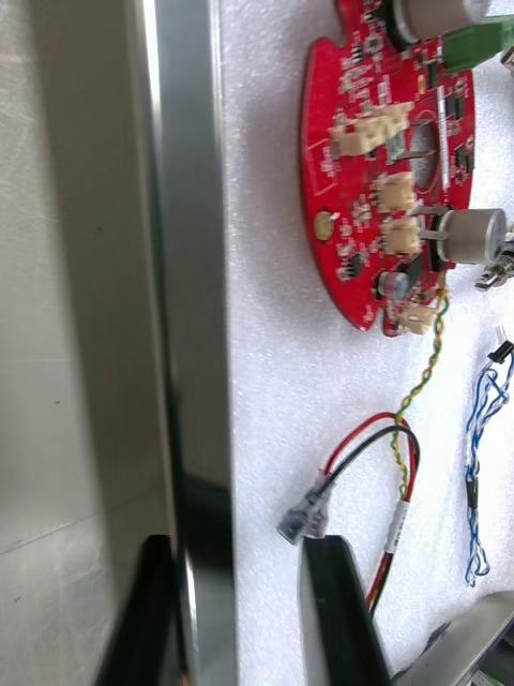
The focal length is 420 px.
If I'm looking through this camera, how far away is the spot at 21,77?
2.8 inches
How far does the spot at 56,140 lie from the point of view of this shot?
3.0 inches
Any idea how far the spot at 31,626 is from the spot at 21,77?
4.5 inches
